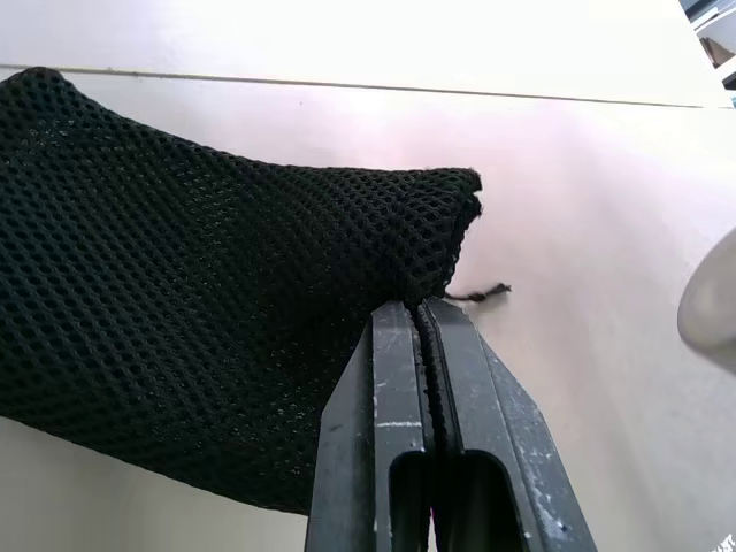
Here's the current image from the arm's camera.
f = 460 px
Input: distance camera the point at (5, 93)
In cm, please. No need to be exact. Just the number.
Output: 11
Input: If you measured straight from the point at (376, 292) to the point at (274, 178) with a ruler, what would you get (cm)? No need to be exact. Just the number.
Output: 5
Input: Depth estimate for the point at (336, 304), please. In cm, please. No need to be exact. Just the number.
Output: 10
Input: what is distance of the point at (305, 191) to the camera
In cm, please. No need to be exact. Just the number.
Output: 12
